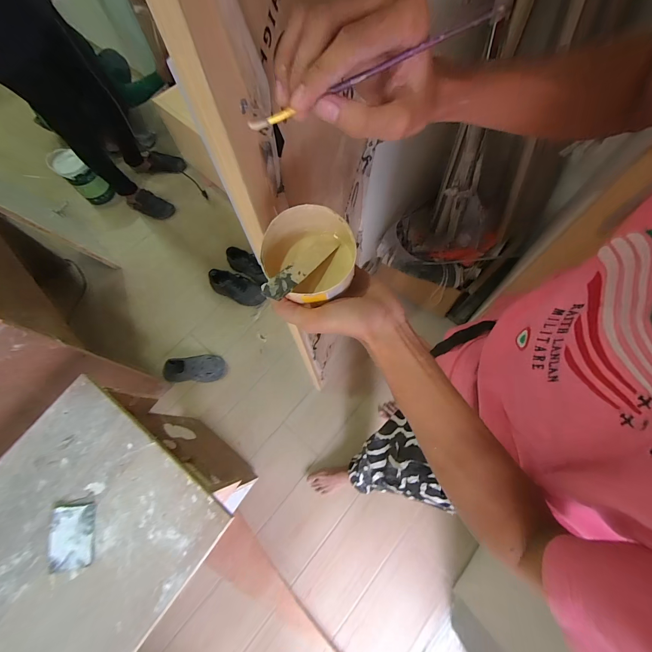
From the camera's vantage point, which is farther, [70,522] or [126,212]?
[126,212]

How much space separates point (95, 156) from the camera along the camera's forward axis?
55.57 inches

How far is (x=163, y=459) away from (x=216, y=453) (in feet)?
1.557

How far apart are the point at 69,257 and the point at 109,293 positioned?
0.960ft

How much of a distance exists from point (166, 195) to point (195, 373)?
99.1 centimetres

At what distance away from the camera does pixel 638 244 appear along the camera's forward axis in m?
0.270

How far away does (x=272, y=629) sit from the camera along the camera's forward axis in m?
1.054

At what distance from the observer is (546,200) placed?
1053mm

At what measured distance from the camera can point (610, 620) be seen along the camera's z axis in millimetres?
190

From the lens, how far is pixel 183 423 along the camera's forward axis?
1.110m

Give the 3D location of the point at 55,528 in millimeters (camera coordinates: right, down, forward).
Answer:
(-532, 399, 621)

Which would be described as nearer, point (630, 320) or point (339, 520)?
point (630, 320)

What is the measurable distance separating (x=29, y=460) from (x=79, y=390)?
165 mm

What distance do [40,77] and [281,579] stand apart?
75.80 inches

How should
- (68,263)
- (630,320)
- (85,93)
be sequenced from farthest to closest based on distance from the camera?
(68,263), (85,93), (630,320)

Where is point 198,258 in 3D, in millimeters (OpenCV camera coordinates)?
(-642, -338, 1586)

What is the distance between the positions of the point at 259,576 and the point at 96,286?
56.65 inches

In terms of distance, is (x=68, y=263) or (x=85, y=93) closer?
(x=85, y=93)

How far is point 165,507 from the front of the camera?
623 millimetres

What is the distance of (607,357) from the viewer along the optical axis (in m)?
0.260

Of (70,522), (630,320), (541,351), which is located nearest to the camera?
(630,320)

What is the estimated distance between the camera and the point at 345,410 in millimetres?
1271

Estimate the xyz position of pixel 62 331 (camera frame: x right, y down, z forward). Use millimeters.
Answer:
(-746, 16, 893)
